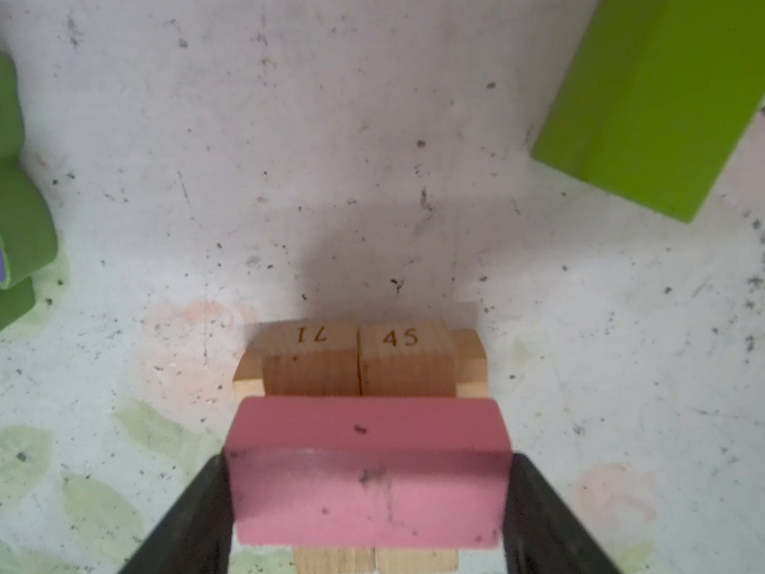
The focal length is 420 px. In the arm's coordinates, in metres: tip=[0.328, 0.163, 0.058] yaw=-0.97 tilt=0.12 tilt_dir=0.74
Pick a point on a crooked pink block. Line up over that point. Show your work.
Crooked pink block: at (349, 472)
Where the gripper would land: (363, 479)
Offset right in the image ≈ -0.004 m
Offset up in the image ≈ 0.005 m
Image right, in the arm's axes = (cos(yaw), sin(yaw)) = (cos(-0.97), sin(-0.97)) = (0.565, -0.825)
Image up, in the arm's axes = (-sin(yaw), cos(yaw)) = (0.825, 0.565)
Move = offset right × image right + offset up × image up = -0.004 × (0.565, -0.825) + 0.005 × (0.825, 0.565) = (0.002, 0.006) m
Goal = tip + move = (0.328, 0.163) + (0.002, 0.006) = (0.330, 0.169) m
Length of the move = √(0.002² + 0.006²) = 0.006 m
Lined up before moving (within 0.02 m)? 0.006 < 0.02, so yes
